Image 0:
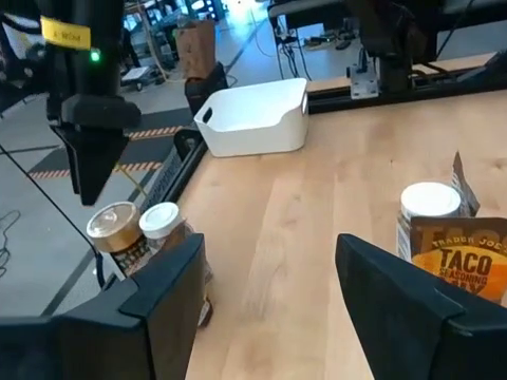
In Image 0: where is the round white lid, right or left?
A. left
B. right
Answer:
A
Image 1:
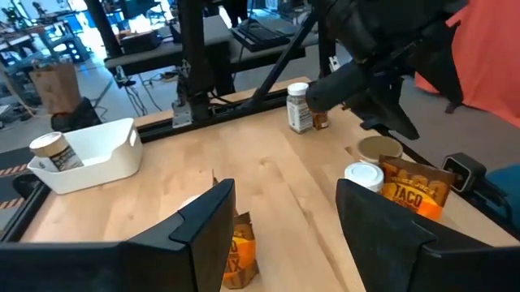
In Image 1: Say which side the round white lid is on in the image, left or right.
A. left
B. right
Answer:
B
